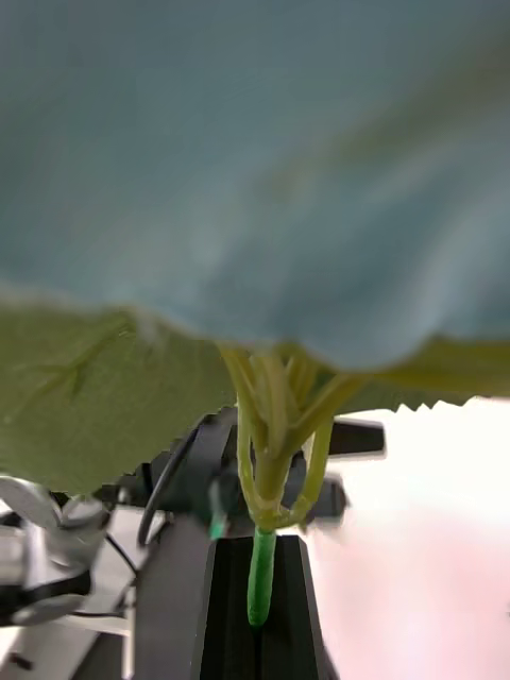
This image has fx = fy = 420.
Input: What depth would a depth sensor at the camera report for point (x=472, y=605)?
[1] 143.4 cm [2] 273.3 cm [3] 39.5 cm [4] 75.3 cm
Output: 3
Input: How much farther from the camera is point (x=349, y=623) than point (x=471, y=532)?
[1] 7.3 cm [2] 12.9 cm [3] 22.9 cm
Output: 1
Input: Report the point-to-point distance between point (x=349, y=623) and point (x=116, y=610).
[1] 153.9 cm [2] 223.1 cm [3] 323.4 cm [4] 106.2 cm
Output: 3
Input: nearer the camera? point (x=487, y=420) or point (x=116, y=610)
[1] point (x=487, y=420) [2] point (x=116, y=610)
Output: 1
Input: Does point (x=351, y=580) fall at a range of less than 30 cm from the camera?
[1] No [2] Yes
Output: 1
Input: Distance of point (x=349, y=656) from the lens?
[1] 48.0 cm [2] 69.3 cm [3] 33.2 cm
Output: 1
